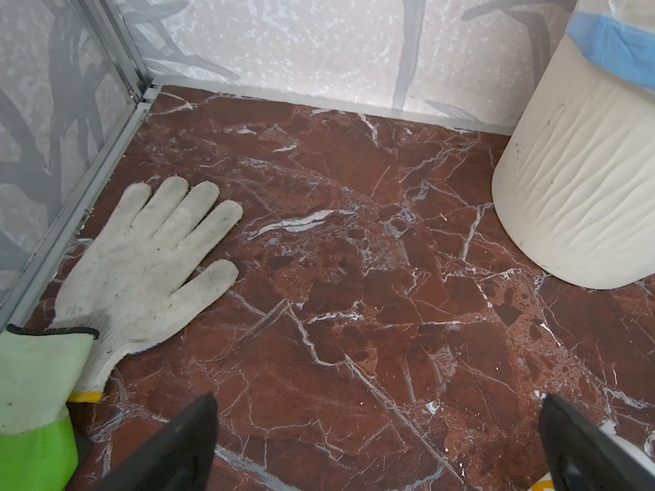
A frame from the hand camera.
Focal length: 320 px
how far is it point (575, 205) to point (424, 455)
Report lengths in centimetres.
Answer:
Best guess: 25.3 centimeters.
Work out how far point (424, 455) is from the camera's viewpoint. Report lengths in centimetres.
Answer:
Maybe 27.9 centimeters.
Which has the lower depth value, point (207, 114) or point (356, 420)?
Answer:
Looks like point (356, 420).
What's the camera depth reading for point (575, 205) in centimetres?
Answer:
It's about 27.2 centimeters away.
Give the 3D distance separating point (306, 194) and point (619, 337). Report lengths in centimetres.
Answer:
Just about 38.9 centimeters.
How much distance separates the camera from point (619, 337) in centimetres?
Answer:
Point (619, 337) sits about 31.7 centimeters away.
